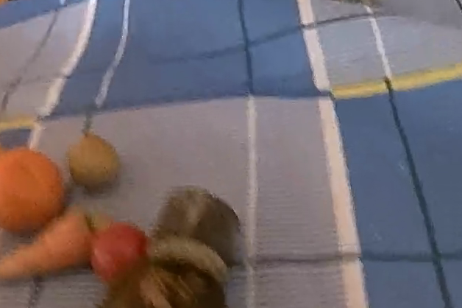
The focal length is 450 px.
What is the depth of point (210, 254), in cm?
15.7
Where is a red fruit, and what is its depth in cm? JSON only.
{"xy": [118, 247], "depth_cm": 16.9}
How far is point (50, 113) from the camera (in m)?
0.261
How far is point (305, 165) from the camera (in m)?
0.209
